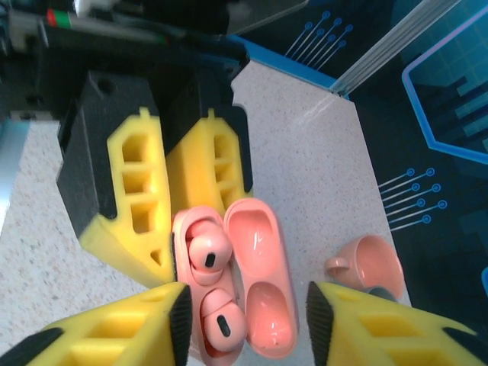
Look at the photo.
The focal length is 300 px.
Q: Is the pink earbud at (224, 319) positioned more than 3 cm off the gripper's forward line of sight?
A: no
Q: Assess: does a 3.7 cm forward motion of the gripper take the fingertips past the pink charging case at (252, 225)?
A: yes
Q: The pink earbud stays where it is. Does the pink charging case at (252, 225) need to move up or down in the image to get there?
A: down
